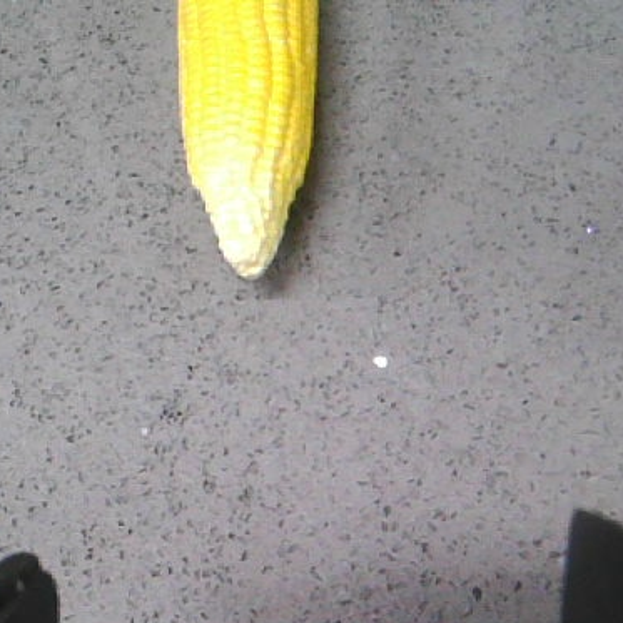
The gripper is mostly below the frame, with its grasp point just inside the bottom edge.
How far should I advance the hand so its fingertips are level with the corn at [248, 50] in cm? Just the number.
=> 18.6
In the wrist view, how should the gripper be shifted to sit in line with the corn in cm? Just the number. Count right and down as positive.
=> [-2.1, -7.7]
